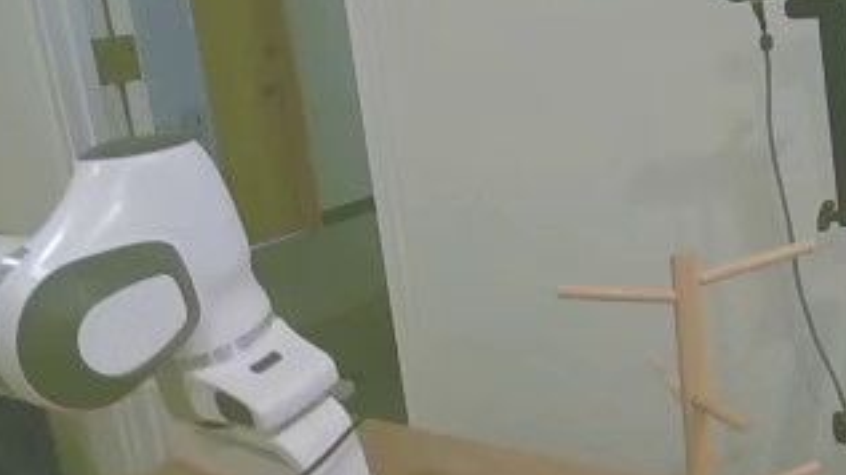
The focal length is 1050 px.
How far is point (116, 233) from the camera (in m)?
0.593
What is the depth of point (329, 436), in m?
0.651
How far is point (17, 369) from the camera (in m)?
0.563
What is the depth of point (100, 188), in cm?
60.1
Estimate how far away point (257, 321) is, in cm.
66.7
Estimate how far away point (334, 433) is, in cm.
65.4
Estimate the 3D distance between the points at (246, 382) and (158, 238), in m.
0.104
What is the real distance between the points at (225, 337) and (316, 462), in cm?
9.6
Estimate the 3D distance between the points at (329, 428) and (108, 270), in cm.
16.7
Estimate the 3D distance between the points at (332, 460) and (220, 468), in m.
0.129
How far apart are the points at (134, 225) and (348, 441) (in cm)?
18.6
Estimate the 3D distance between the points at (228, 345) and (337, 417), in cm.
8.2
